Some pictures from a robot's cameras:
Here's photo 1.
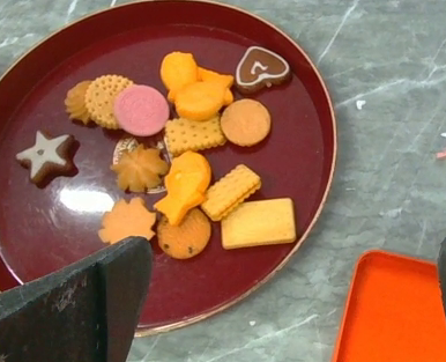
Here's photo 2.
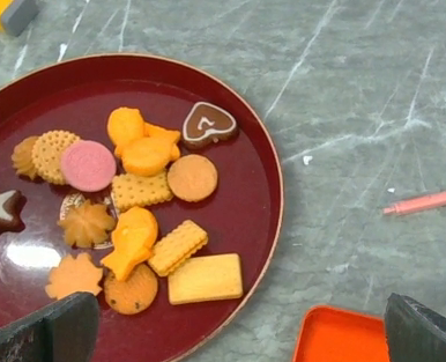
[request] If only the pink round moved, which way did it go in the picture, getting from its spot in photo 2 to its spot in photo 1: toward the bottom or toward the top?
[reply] Toward the top
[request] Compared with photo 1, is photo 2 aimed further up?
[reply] Yes
